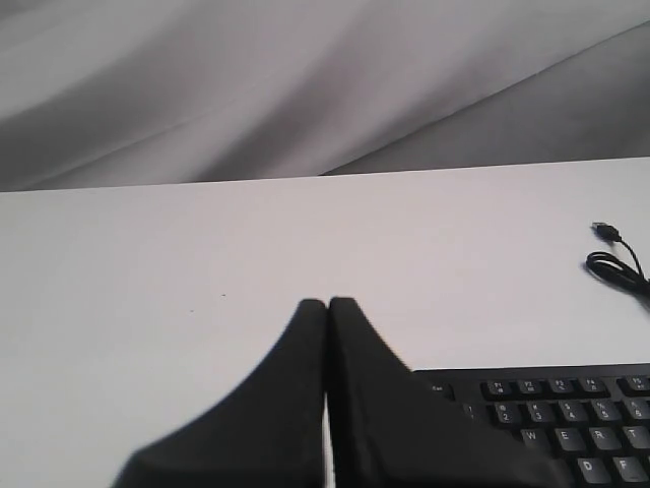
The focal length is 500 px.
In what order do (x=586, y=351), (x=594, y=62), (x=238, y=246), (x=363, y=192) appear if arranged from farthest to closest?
(x=594, y=62) > (x=363, y=192) > (x=238, y=246) > (x=586, y=351)

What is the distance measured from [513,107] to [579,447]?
0.654 m

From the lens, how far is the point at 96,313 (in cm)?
44.1

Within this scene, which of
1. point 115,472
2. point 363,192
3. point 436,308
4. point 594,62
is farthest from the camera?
point 594,62

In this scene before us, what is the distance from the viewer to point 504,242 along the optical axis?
0.491m

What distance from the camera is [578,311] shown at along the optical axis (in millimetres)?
402

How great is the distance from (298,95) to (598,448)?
671 mm

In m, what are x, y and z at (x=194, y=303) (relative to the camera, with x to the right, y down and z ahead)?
(-0.115, 0.073, 0.446)

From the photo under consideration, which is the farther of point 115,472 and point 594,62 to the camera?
point 594,62

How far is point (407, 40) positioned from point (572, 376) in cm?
59.1

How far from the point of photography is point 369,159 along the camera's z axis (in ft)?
2.902

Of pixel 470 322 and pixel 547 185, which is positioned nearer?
pixel 470 322

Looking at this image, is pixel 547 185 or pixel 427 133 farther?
pixel 427 133

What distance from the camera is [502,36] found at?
30.20 inches

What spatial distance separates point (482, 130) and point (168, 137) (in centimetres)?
53.5

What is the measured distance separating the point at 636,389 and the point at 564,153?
63.1 cm

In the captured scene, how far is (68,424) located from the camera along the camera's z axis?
13.45 inches

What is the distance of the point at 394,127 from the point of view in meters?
0.856

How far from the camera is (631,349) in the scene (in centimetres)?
36.5

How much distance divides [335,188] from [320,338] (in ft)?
1.687

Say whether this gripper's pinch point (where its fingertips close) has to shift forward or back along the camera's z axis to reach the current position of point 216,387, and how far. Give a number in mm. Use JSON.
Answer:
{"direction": "forward", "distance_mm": 241}

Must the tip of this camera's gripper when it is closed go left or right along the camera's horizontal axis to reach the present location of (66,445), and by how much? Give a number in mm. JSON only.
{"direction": "left", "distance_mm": 168}

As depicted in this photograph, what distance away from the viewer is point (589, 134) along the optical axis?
83.5 cm

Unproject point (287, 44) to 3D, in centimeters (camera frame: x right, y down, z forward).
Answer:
(-5.5, -27.5, 77.8)

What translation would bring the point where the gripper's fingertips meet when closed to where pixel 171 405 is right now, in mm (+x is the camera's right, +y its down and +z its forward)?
(-107, 96, 231)

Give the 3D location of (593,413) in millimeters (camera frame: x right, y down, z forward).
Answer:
(158, 112, 295)

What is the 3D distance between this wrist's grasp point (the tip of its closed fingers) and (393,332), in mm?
288
